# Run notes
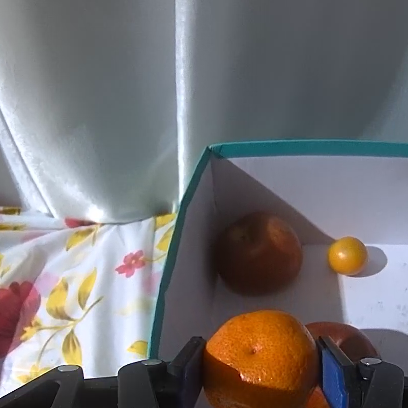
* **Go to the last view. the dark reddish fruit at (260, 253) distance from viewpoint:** 11 in.
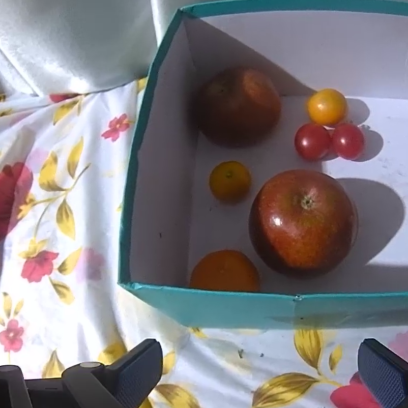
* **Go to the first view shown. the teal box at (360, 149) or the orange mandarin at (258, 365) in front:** The orange mandarin.
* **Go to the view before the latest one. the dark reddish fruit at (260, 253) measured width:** 3 in.
